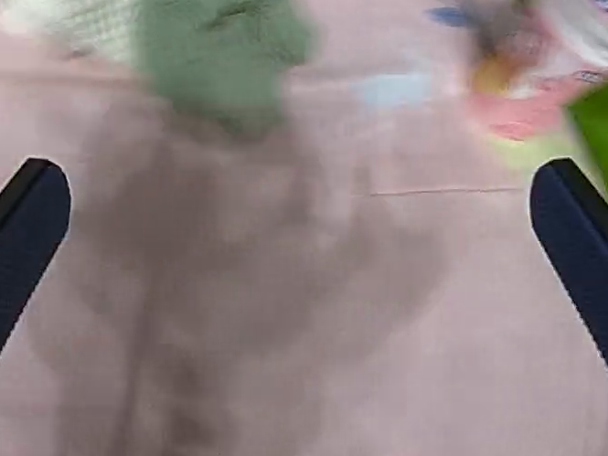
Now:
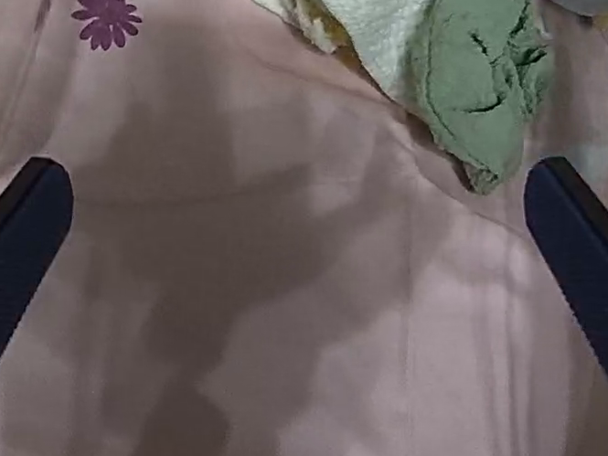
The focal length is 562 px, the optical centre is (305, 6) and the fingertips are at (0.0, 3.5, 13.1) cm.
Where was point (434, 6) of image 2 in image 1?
out of view
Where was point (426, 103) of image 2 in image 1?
[151, 71]
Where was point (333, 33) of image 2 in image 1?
[69, 37]
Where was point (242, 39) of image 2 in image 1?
[10, 62]
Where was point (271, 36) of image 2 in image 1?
[34, 53]
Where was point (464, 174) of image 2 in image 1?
[228, 128]
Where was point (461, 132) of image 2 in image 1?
[203, 92]
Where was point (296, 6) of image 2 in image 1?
[38, 24]
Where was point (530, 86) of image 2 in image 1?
[278, 34]
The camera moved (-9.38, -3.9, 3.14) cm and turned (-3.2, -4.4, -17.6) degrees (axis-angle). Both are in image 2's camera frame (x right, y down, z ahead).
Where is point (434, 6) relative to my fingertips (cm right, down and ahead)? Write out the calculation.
Same point in image 1: out of view, so can't triangulate
Depth by eye ≈ 20.8 cm
Right of the camera = (x - centre x) * depth / focal length = (434 - 305) * 20.8 / 562 = 4.8 cm
Down from the camera = (y - centre y) * depth / focal length = (6 - 6) * 20.8 / 562 = 0.0 cm
From the fingertips = (right, down, depth) - fingertips = (4.8, 0.0, 20.8) - (0.0, 3.5, 13.1) = (4.8, -3.5, 7.7) cm
Between the fingers? no
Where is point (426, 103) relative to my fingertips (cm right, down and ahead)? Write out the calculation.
Same point in image 1: (151, 71)
Lens distortion: small
Corrected for the turn = (151, 71) rotated by (3.2, 4.4, 17.6) degrees = (189, -3)
Parallax in x = 189 - 426 = -237 px
Pixels from centre = 189 - 305 = -116 px
Depth = (focal length * move right - pixels from centre * move ahead) / parallax = (562 * (-9.38) - (-116) * 3.14) / (-237) = (-5271.56 - (-364.24)) / (-237) = -4907.32 / (-237) = 20.7 cm
Right of the camera ≈ 4.6 cm
Down from the camera ≈ 3.7 cm
From the fingertips = (right, down, depth) - fingertips = (4.6, 3.7, 20.7) - (0.0, 3.5, 13.1) = (4.6, 0.2, 7.6) cm
Between the fingers? no
